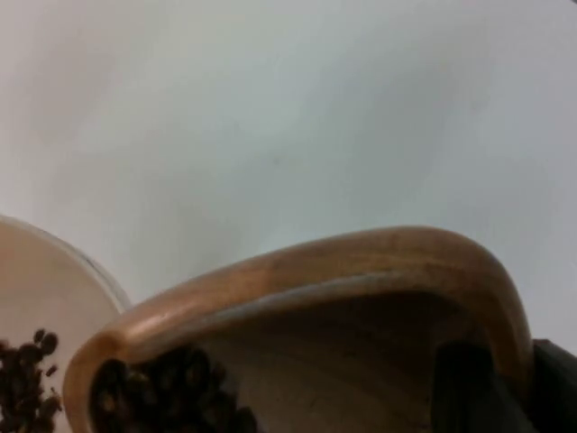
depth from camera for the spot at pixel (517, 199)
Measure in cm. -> 38.6 centimeters
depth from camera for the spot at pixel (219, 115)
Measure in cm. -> 39.9 centimeters
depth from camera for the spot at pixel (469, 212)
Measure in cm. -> 38.6 centimeters
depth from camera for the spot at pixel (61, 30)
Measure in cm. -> 41.1 centimeters
